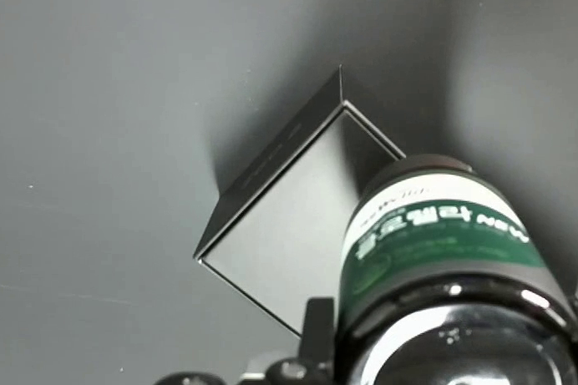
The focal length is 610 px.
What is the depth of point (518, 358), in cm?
14.0
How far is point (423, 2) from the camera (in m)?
0.305
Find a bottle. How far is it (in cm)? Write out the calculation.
Location: (459, 326)
Edge pixels: (339, 311), (571, 311)
Apparent size = 571 - 339 = 232 px
Physical size: about 5.5 cm
Depth = focal length * physical size / apparent size = 610 * 5.5 / 232 = 14.5 cm
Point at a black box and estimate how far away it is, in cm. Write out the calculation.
Location: (270, 242)
Edge pixels: (237, 289), (382, 131)
Apparent size = sqrt((382 - 237)^2 + (289 - 131)^2) = 214 px
Physical size: about 10.3 cm
Depth = focal length * physical size / apparent size = 610 * 10.3 / 214 = 29.4 cm
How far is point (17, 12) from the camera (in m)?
0.304
